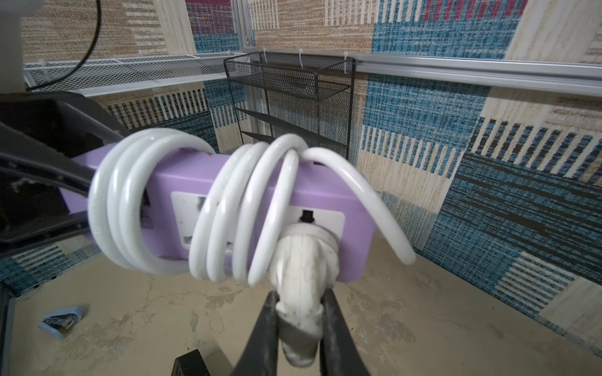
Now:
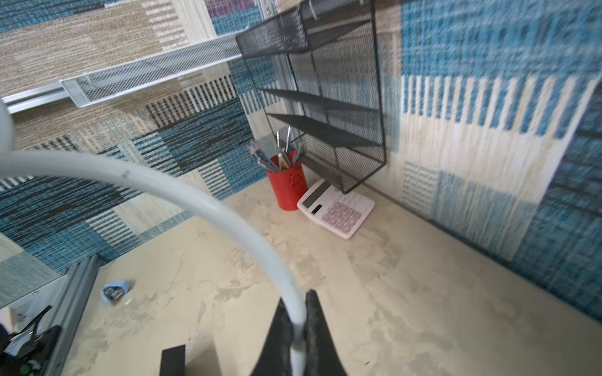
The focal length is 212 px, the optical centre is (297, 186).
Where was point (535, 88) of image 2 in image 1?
[438, 149]
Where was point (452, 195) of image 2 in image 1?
[390, 208]
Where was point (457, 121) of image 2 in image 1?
[397, 160]
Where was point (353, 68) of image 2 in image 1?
[326, 110]
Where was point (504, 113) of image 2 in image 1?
[423, 160]
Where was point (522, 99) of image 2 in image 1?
[432, 154]
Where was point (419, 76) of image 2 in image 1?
[375, 128]
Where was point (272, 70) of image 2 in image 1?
[243, 91]
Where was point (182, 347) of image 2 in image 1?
[196, 351]
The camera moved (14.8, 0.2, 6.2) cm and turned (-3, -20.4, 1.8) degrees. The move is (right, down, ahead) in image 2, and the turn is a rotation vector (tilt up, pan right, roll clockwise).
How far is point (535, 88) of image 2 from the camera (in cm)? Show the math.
In image 1: (438, 149)
Lens distortion: small, but non-square pixels can throw off triangulation
Estimated depth ≈ 23.4 cm
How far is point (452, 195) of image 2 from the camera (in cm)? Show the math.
In image 1: (390, 208)
Lens distortion: small
Without the rotation = (390, 208) rotated by (3, 20.4, -1.8) degrees = (502, 196)
Disparity in x = 502 - 452 = 50 px
Pixels from centre = 502 - 297 = 205 px
Depth = (focal length * move right - pixels from centre * move ahead) / disparity = (212 * 14.8 - 205 * 6.2) / 50 = (3137.6 - 1271) / 50 = 1866.6 / 50 = 37.3 cm
